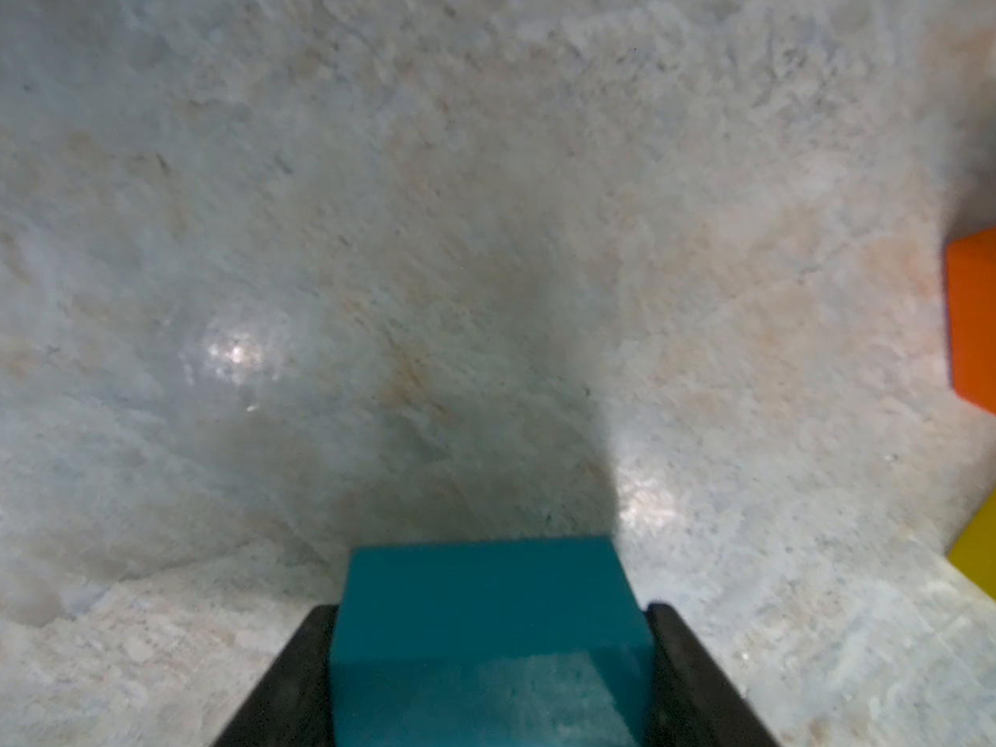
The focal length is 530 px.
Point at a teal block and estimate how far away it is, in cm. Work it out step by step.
Pixel: (491, 652)
Edge pixels: (330, 668), (653, 648)
Size in pixels = √((653 - 330)² + (668 - 648)²) = 324 px
True size ≈ 4.7 cm
Depth = focal length × true size / size in pixels = 530 × 4.7 / 324 = 7.7 cm
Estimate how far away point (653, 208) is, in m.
0.09
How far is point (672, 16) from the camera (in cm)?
7.8
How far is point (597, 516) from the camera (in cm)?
10.1
